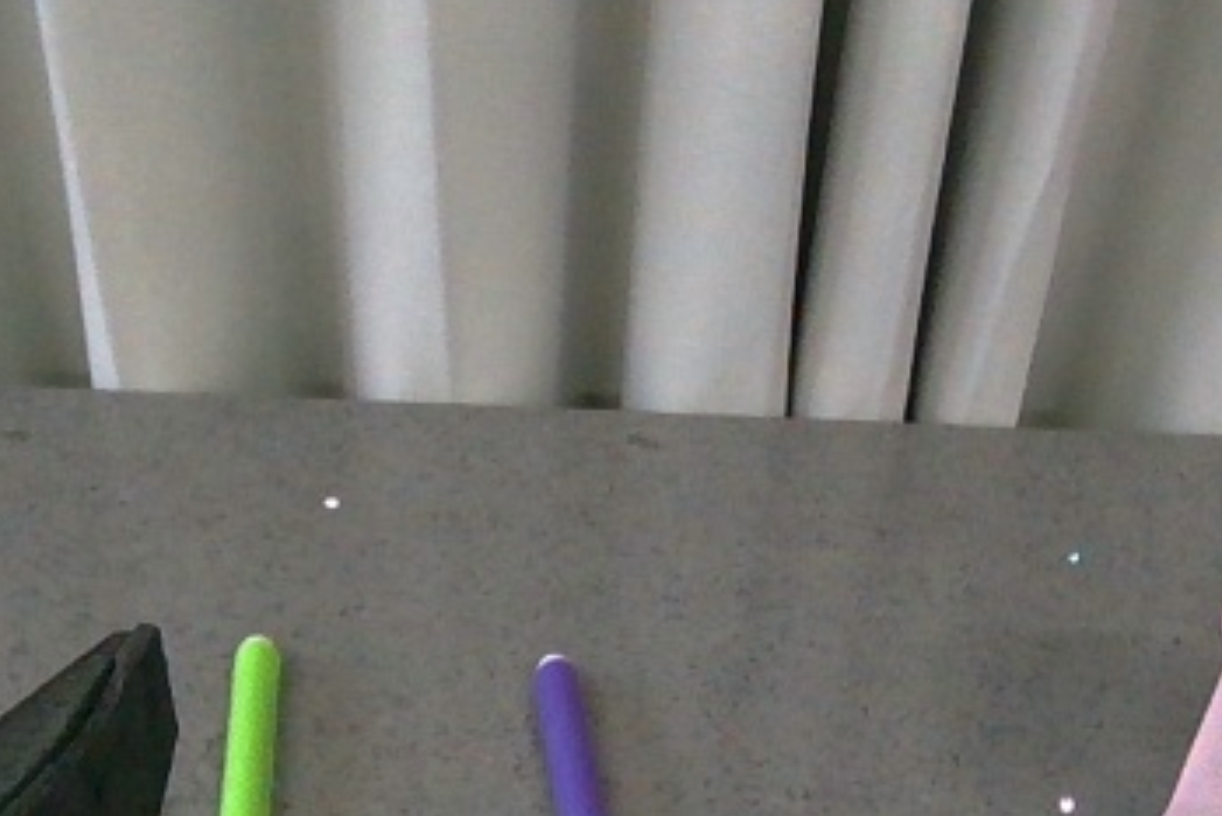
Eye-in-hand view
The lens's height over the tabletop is 34.7 cm.
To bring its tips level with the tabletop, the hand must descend 27.7 cm.
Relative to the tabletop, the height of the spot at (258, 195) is 9.2 cm.
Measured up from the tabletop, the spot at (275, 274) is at 4.9 cm.
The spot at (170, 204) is 9.6 cm above the tabletop.
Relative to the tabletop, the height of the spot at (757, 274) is 7.6 cm.
